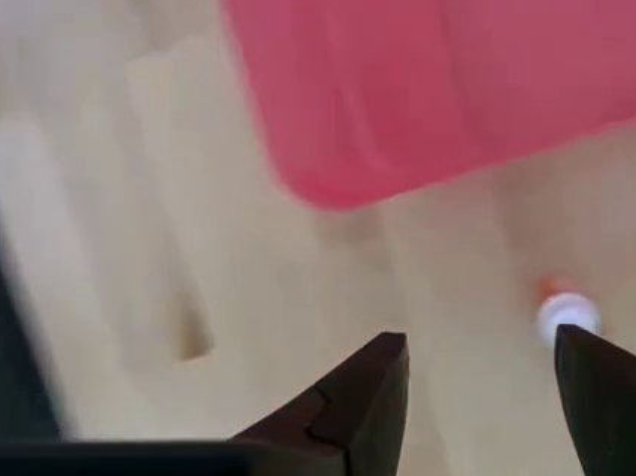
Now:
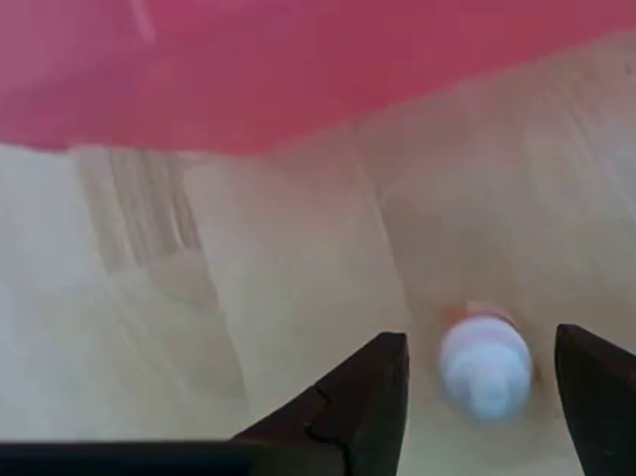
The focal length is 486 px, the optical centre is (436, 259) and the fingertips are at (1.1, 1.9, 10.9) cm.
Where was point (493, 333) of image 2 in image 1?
[575, 303]
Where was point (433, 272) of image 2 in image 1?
[534, 259]
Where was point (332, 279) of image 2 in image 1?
[468, 260]
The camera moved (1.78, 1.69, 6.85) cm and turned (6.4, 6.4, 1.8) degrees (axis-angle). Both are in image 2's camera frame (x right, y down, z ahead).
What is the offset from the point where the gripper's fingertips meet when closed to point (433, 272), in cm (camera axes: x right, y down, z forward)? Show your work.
In image 1: (534, 259)
Lens distortion: small
With the camera's turn undone = (534, 259) rotated by (-6.4, -6.4, -1.8) degrees = (480, 311)
Shift in x = 480 - 433 = 47 px
Pixels from centre = 480 - 436 = 44 px
Depth = (focal length · move right - pixels from centre · move ahead) / shift = (486 · 1.78 - 44 · 6.85) / 47 = (865.08 - 301.4) / 47 = 563.68 / 47 = 12.0 cm
Right of the camera = (x - centre x) · depth / focal length = (433 - 436) · 12.0 / 486 = -0.1 cm
Down from the camera = (y - centre y) · depth / focal length = (272 - 259) · 12.0 / 486 = 0.3 cm
From the fingertips = (right, down, depth) - fingertips = (-0.1, 0.3, 12.0) - (1.1, 1.9, 10.9) = (-1.2, -1.6, 1.1) cm
Between the fingers? no
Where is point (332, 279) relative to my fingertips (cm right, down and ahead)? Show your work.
In image 1: (468, 260)
Lens distortion: small
With the camera's turn undone = (468, 260) rotated by (-6.4, -6.4, -1.8) degrees = (415, 314)
Shift in x = 415 - 332 = 83 px
Pixels from centre = 415 - 436 = -21 px
Depth = (focal length · move right - pixels from centre · move ahead) / shift = (486 · 1.78 - (-21) · 6.85) / 83 = (865.08 - (-143.85)) / 83 = 1008.93 / 83 = 12.2 cm
Right of the camera = (x - centre x) · depth / focal length = (332 - 436) · 12.2 / 486 = -2.6 cm
Down from the camera = (y - centre y) · depth / focal length = (279 - 259) · 12.2 / 486 = 0.5 cm
From the fingertips = (right, down, depth) - fingertips = (-2.6, 0.5, 12.2) - (1.1, 1.9, 10.9) = (-3.7, -1.4, 1.3) cm
Between the fingers? no
